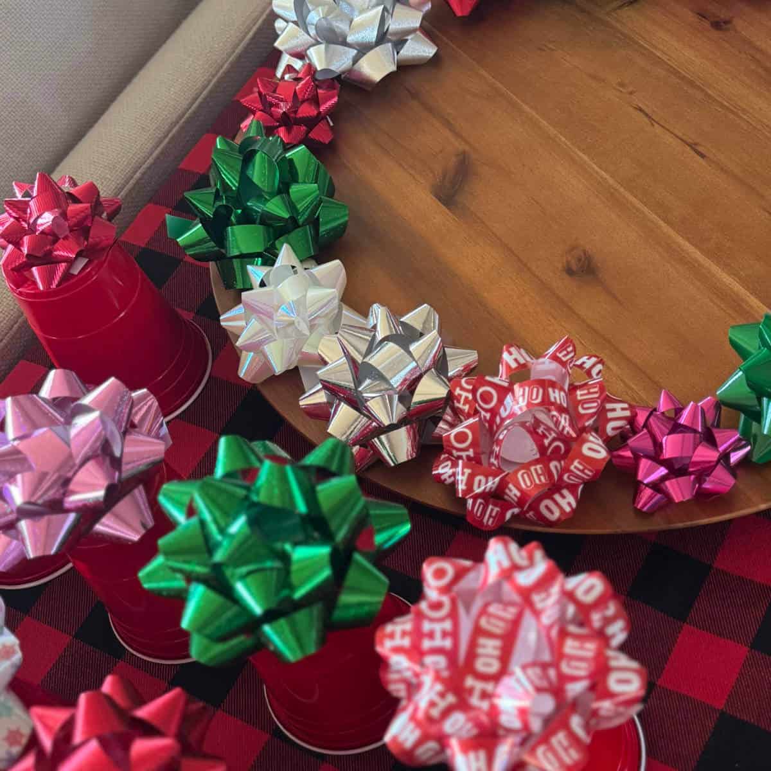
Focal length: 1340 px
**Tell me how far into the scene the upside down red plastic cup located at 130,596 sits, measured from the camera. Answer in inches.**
28.2 in.

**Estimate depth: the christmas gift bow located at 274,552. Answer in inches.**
22.5 in.

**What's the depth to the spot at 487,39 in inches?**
36.8 in.

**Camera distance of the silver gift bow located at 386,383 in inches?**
28.6 in.

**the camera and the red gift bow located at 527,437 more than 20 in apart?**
Yes.

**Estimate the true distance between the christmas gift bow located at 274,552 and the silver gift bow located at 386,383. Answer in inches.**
7.0 in.

